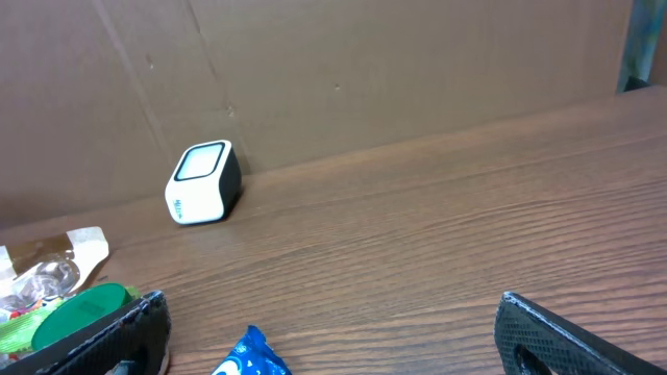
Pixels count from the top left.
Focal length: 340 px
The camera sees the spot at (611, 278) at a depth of 275 millimeters.
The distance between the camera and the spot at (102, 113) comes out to 599 millimeters.
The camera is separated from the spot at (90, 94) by 583 millimeters.
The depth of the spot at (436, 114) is 596 millimeters.
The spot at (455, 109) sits 592 millimeters from the camera.
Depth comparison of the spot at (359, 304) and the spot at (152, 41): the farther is the spot at (152, 41).
